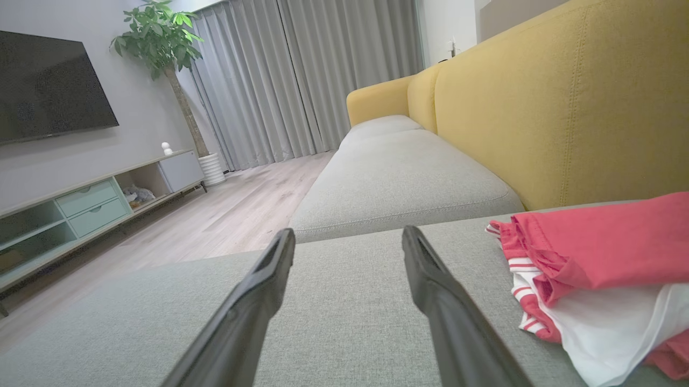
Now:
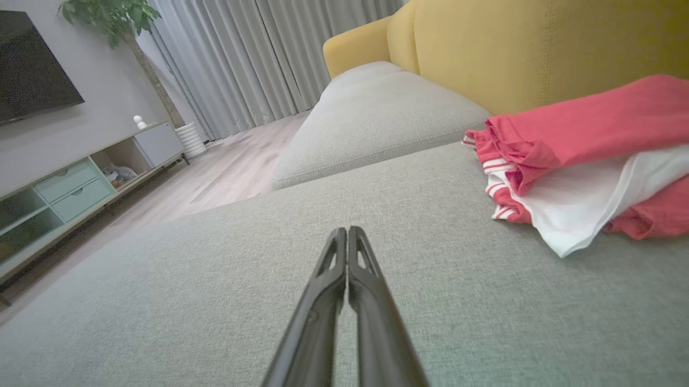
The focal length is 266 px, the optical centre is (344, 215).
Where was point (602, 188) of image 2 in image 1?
[635, 316]
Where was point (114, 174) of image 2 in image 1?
[133, 195]
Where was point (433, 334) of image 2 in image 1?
out of view
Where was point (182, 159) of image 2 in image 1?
[200, 186]
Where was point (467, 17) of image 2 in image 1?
[488, 93]
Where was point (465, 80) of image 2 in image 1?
[483, 148]
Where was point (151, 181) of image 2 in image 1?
[167, 204]
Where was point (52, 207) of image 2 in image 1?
[68, 222]
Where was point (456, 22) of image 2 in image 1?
[477, 95]
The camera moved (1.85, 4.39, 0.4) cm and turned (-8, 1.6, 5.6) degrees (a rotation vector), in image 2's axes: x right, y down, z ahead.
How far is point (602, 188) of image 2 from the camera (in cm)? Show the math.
Same point in image 1: (635, 316)
Lens distortion: too large to triangulate
Estimated depth ≈ 18.0 cm
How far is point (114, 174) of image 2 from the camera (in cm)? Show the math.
Same point in image 1: (133, 195)
Lens distortion: small
Corrected for the turn = (133, 195) rotated by (8, -1.6, -5.6) degrees = (114, 178)
Shift in y = 178 - 174 = 4 px, too small to triangulate
Estimated depth ≈ 214.6 cm
